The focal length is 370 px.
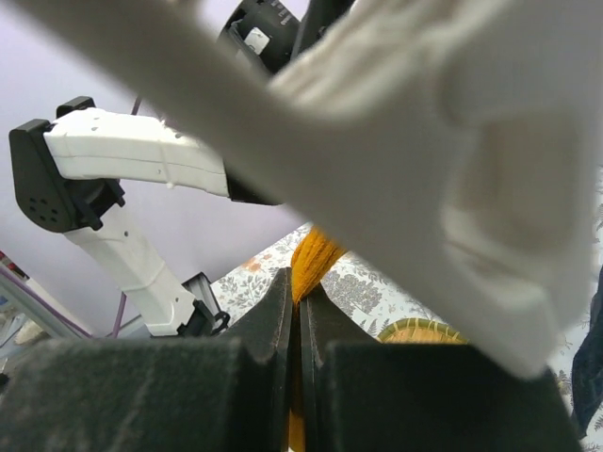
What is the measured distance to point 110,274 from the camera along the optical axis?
1.528ft

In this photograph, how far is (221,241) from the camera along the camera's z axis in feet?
2.871

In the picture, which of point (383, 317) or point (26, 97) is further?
point (26, 97)

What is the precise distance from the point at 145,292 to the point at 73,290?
0.415m

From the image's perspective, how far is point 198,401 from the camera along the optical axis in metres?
0.031

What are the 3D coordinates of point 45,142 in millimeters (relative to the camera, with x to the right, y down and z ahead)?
(-242, -83, 346)

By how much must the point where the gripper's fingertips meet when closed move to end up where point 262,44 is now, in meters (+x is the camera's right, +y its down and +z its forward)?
(-0.026, -0.146, 0.103)

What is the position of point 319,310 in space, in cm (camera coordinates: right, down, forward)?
(0.5, 2.1, 9.9)

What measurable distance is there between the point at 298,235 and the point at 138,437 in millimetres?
831

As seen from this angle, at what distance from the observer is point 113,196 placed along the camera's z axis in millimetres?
434

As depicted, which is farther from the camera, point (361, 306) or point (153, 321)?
point (361, 306)

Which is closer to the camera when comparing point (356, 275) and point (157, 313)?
point (157, 313)

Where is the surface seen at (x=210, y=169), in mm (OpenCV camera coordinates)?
(-81, -54, 327)

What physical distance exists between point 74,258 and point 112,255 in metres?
0.396

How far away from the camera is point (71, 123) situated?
34.8cm

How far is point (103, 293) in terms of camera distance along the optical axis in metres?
0.807

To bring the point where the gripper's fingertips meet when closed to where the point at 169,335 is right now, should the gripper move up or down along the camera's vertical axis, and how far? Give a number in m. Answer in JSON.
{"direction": "down", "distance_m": 0.130}

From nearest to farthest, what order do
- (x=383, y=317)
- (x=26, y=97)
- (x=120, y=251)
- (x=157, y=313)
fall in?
(x=120, y=251) → (x=157, y=313) → (x=383, y=317) → (x=26, y=97)

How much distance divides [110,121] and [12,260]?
0.557 meters

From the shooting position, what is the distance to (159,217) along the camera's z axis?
796mm

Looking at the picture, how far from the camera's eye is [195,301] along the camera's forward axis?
1.830 ft

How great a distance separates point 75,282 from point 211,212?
0.318 metres

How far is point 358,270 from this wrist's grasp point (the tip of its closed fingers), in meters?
0.547

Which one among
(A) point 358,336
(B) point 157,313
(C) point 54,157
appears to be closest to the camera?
(A) point 358,336

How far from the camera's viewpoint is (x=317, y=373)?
0.145ft

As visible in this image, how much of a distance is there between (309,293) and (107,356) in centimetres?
8.2

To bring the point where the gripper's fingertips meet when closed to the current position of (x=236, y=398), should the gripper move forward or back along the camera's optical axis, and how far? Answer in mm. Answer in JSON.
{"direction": "back", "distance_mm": 112}
